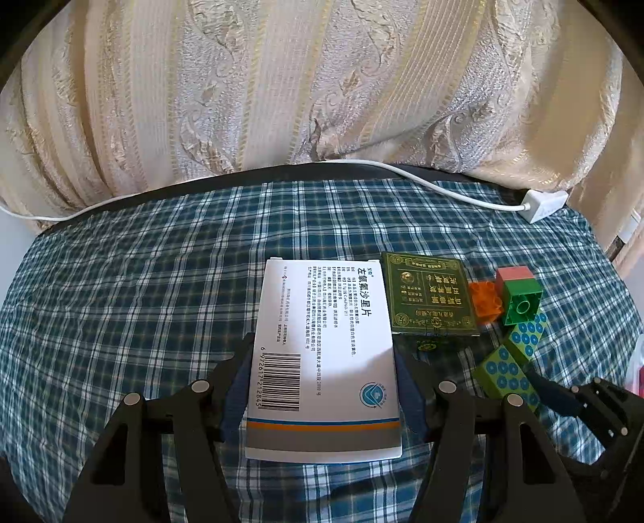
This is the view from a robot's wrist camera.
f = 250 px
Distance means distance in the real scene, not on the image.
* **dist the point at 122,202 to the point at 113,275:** 7.0 inches.
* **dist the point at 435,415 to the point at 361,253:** 6.5 inches.
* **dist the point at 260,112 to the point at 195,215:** 5.8 inches.
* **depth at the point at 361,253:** 8.5 inches.
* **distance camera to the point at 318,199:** 10.7 inches.
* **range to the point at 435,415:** 2.6 inches.
